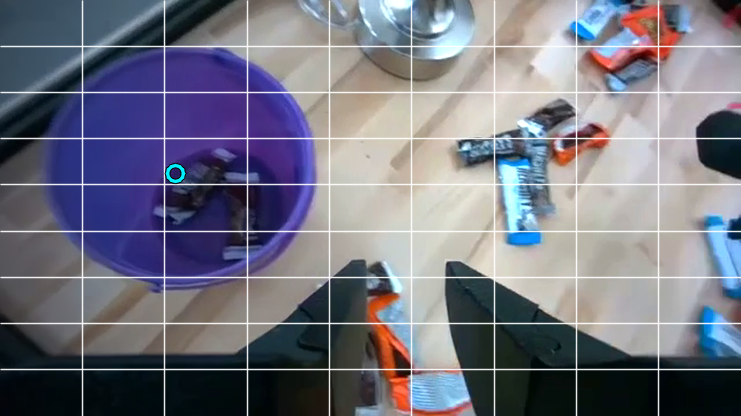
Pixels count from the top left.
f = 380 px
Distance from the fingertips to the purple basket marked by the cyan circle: 27.8 cm.
